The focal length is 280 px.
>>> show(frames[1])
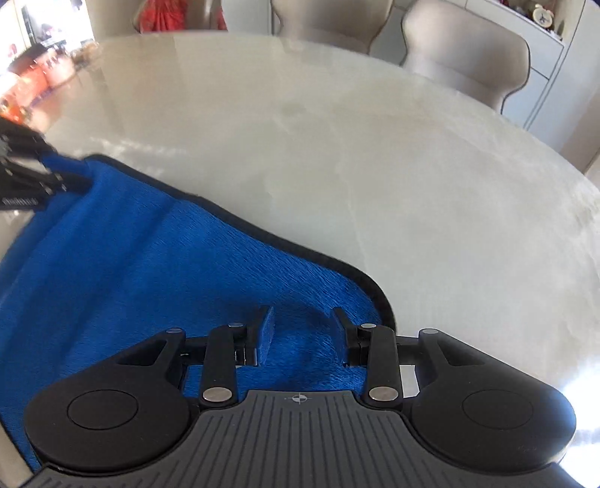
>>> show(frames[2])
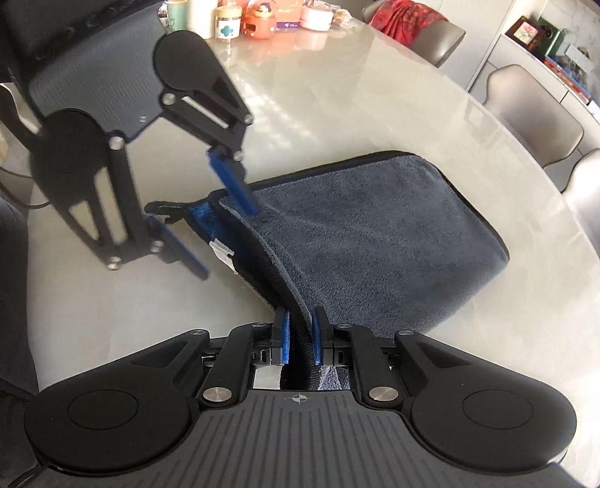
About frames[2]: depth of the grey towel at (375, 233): 23 cm.
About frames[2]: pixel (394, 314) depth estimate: 19 cm.
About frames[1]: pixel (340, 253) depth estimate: 20 cm.
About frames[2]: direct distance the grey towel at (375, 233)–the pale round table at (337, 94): 25 cm.
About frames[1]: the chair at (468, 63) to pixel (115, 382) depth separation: 57 cm.
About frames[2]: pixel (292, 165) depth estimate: 27 cm.
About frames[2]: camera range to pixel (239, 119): 19 cm.
